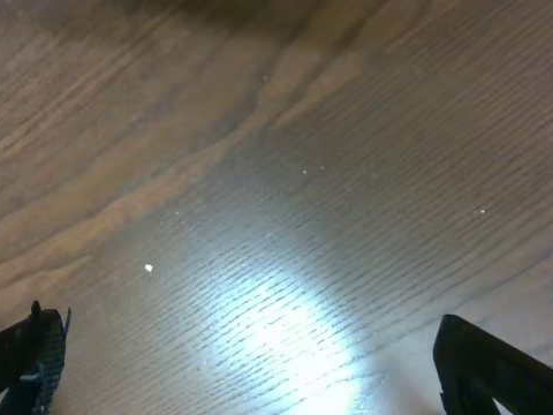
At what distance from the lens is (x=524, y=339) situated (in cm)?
26.3

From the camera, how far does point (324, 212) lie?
23.2 centimetres

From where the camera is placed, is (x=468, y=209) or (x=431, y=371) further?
(x=431, y=371)

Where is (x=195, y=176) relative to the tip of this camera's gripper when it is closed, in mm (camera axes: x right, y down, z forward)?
(-42, -53, 127)

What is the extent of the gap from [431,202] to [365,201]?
0.132 feet

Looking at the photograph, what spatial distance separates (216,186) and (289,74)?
0.077 meters

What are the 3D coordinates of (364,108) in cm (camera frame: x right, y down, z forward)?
(5.0, -5.7, 21.9)

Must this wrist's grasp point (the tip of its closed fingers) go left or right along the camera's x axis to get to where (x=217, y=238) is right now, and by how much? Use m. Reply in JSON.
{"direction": "left", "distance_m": 0.030}

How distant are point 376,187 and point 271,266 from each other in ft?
0.266

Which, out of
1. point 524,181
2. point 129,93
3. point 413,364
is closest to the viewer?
point 129,93

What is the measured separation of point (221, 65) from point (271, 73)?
0.028 metres

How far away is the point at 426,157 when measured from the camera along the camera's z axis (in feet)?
0.749

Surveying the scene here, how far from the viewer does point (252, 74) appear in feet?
0.691

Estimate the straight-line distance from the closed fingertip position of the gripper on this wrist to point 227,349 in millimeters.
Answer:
169

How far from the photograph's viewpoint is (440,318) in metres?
0.255

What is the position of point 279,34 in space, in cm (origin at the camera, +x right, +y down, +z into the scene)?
(0.1, -9.6, 20.7)

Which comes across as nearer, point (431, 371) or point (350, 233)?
point (350, 233)

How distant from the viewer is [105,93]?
20.8cm

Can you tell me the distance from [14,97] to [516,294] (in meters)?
0.335

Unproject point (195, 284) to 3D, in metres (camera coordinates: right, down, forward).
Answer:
(-0.053, 0.049, 0.238)

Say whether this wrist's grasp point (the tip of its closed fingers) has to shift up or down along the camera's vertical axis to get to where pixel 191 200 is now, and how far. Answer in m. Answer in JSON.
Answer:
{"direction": "up", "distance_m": 0.039}

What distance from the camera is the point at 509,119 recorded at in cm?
22.6

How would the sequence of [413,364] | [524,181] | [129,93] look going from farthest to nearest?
[413,364], [524,181], [129,93]

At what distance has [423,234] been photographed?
240 mm

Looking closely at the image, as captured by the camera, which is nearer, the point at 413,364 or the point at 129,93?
the point at 129,93

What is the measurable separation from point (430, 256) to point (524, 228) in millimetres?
60

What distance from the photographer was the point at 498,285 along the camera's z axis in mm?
252
